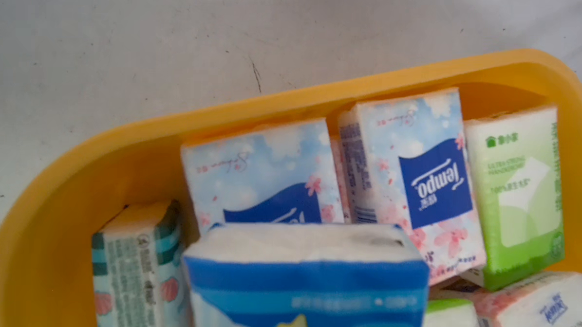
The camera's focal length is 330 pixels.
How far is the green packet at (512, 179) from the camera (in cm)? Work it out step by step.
True size: about 7.0 cm
Opposite edges: (512, 114), (512, 282)
Size in pixels = 282 - 114 = 168 px
Distance from the camera = focal length * true size / size in pixels = 330 * 7.0 / 168 = 13.8 cm
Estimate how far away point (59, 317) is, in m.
0.10
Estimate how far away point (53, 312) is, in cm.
10.3
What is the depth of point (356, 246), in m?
0.07
